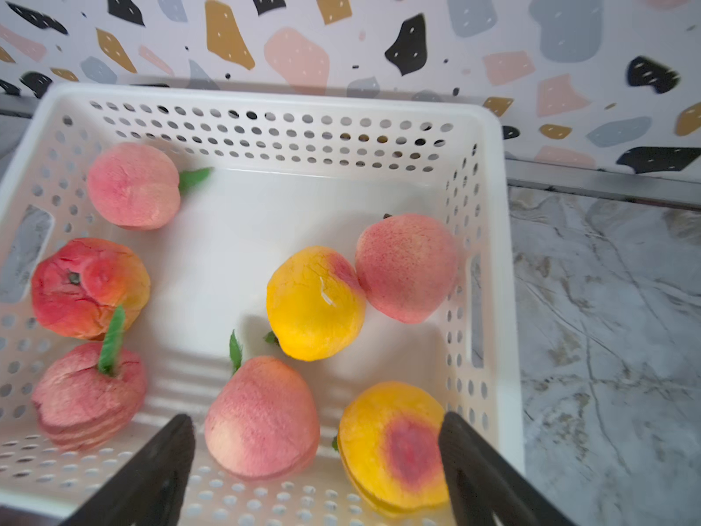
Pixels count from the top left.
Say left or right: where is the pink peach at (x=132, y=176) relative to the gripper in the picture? left
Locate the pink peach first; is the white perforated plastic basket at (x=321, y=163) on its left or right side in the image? right
